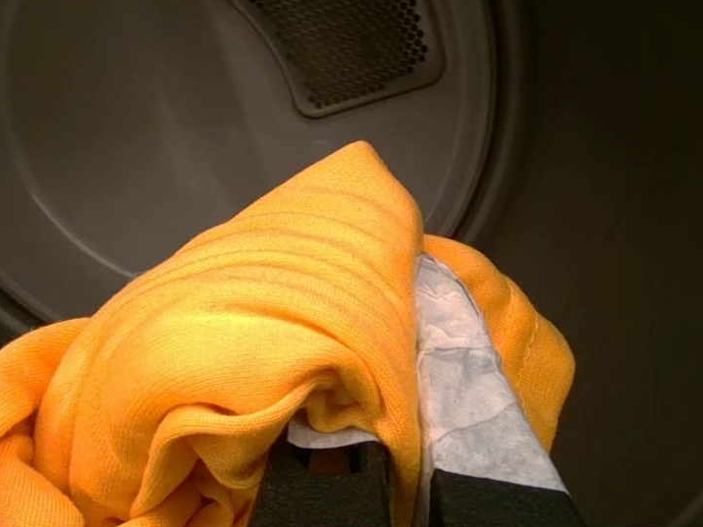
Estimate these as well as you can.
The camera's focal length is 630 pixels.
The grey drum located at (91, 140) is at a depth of 69.1 centimeters.
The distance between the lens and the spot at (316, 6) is 66.1 centimeters.
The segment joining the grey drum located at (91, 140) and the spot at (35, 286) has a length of 16.8 centimeters.
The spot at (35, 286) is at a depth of 68.3 centimeters.
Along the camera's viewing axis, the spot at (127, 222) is 70.4 centimeters out.
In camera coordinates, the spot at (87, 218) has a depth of 69.8 centimeters.
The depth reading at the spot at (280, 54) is 67.7 centimeters.
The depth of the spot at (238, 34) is 67.8 centimeters.
